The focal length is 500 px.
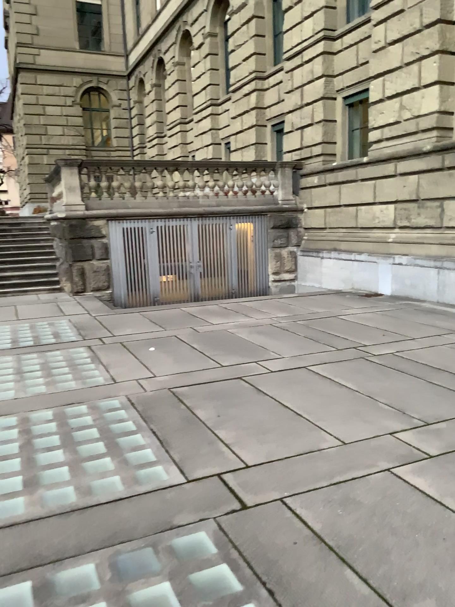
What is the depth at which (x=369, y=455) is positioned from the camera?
126 inches

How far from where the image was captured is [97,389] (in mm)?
4609

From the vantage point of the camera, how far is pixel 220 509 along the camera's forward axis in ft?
8.75

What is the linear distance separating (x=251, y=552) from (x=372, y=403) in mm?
2119

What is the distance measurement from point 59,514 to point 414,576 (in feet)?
5.77

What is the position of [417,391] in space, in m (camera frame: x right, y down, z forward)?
(1.64, 0.81, 4.32)

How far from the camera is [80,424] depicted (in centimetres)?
382

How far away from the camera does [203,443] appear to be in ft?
11.4

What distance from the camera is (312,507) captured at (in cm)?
266

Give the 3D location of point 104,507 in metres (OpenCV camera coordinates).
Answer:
(-0.66, 1.14, 2.72)

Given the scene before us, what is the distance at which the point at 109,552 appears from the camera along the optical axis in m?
2.34

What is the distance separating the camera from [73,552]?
92.3 inches

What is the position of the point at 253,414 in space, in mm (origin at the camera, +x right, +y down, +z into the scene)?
(213, 928, 3953)

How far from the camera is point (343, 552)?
2285mm

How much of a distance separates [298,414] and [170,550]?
1.80 metres

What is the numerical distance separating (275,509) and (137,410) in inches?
69.3
